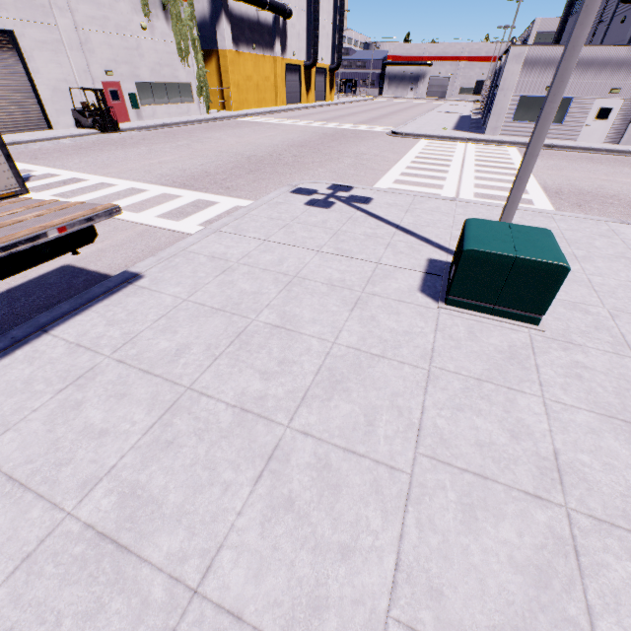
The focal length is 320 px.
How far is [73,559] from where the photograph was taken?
230cm

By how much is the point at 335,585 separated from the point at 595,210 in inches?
509

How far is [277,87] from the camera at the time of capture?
39031mm

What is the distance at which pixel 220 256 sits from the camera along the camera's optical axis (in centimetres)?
623

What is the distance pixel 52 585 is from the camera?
218cm

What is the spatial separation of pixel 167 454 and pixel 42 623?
3.96 feet

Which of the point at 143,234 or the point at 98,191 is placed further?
the point at 98,191

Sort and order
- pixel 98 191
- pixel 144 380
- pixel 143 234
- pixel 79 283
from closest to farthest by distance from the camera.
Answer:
pixel 144 380 → pixel 79 283 → pixel 143 234 → pixel 98 191

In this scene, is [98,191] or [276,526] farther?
[98,191]

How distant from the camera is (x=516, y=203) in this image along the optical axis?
5242 millimetres

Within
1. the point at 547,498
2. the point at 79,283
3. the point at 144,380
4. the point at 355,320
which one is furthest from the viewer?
the point at 79,283

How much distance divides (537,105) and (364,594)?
28.6 meters

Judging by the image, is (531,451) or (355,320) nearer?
(531,451)

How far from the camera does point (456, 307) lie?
4938 millimetres

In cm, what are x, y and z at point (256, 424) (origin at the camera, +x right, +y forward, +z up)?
(-60, 323, -112)

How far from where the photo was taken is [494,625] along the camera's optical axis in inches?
81.2

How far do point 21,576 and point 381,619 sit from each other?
251 cm

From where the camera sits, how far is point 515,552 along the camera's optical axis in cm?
239

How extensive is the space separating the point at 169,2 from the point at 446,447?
34284 mm

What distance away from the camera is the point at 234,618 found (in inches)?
81.4

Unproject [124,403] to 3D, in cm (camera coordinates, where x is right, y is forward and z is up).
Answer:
(-205, 339, -95)

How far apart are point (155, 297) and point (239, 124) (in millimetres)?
26243

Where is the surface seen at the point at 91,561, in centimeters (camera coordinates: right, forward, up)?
(-163, 229, -178)
